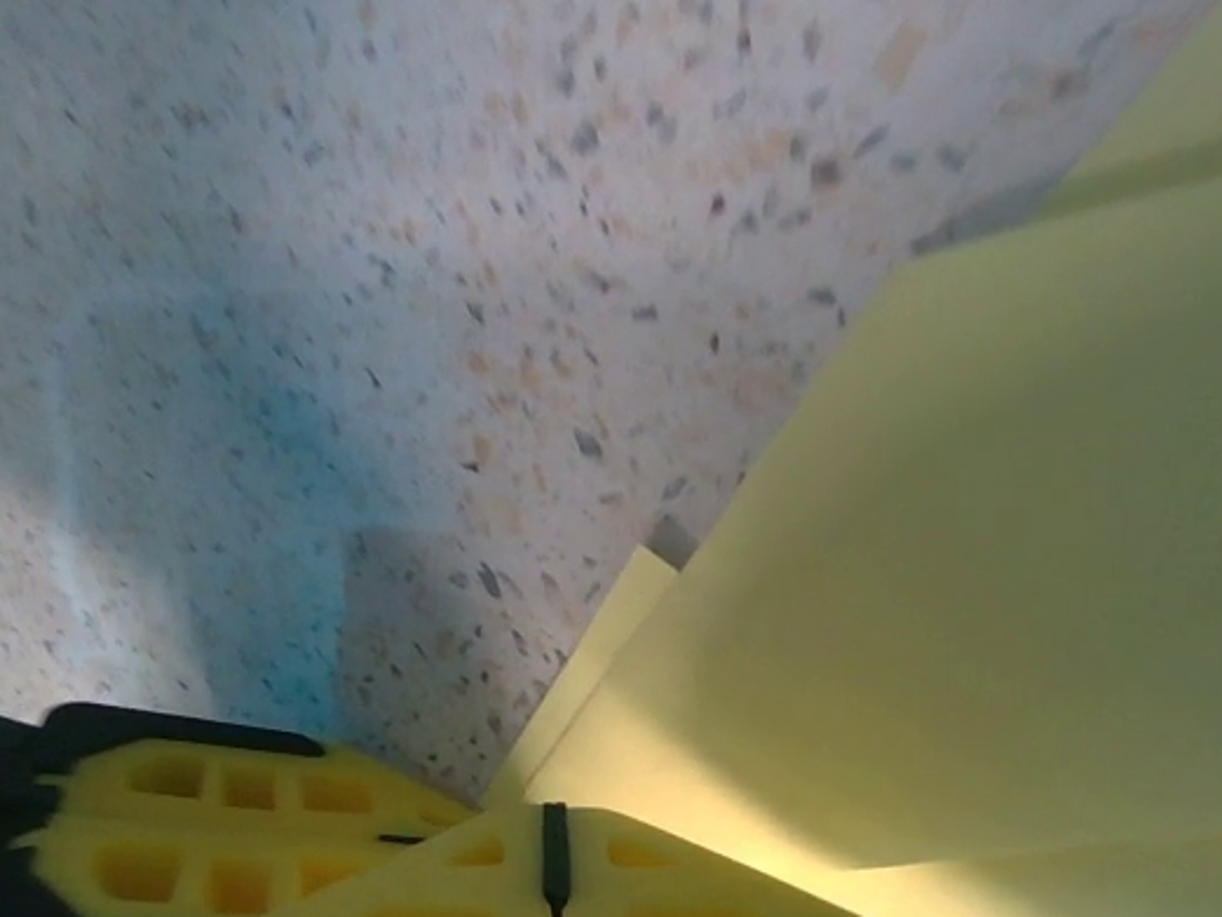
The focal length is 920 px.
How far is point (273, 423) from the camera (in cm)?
15.1
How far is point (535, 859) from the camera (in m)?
0.077
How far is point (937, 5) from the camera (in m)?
0.079
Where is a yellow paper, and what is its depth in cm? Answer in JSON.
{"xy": [983, 617], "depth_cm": 8.8}
